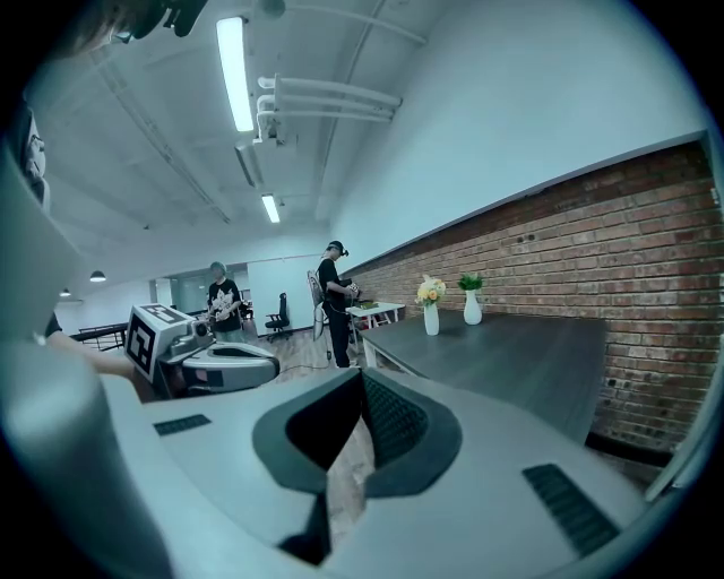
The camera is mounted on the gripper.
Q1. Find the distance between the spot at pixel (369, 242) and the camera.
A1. 2.42 m

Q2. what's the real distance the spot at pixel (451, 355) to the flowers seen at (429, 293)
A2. 0.30 m

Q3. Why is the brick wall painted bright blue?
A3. The brick wall isn't bright blue; its bricks are reddish-brown.

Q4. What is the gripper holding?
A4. Nothing

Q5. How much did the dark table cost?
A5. The photo can't show what the dark table cost.

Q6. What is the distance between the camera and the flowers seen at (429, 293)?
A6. 0.79 m

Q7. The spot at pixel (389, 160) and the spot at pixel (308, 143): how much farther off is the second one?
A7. 0.40 m

